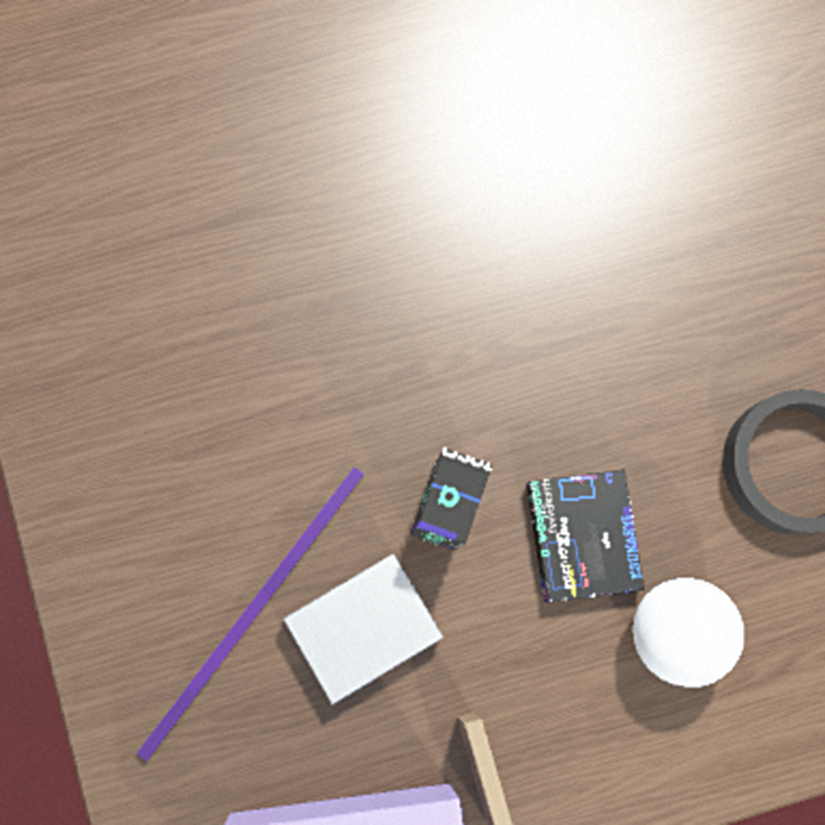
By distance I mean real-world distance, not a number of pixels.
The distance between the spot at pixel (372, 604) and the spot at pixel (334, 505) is 7.2 cm.
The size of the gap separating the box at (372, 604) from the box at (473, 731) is 4.9 cm.
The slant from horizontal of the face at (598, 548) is 0 deg.
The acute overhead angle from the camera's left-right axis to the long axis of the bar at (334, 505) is 53 deg.
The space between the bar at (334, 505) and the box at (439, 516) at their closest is 4.2 cm.
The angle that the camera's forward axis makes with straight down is 10 deg.
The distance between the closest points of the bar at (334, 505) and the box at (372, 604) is 1.6 cm.
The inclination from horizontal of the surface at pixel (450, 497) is 0 deg.
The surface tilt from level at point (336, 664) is 0 deg.
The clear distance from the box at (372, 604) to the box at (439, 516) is 1.8 cm.
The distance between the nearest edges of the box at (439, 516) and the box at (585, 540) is 3.2 cm.
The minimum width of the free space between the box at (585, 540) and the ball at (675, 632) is 0.5 cm.
